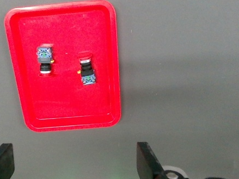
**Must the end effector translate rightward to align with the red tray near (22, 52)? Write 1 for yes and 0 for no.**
0

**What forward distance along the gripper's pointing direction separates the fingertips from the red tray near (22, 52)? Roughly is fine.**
39 centimeters

